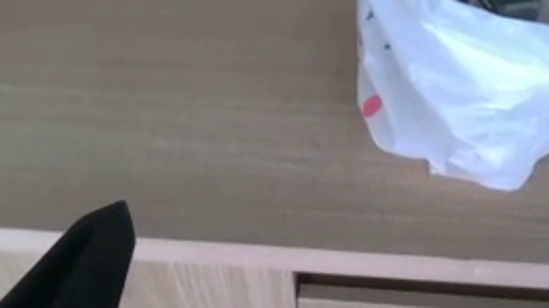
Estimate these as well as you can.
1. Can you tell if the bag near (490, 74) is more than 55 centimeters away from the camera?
no
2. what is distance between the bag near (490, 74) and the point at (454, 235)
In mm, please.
about 123 millimeters
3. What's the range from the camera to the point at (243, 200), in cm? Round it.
about 46 centimeters
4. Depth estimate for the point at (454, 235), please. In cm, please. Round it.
about 43 centimeters
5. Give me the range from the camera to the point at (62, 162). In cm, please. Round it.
about 49 centimeters
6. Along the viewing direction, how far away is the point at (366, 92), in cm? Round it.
about 46 centimeters
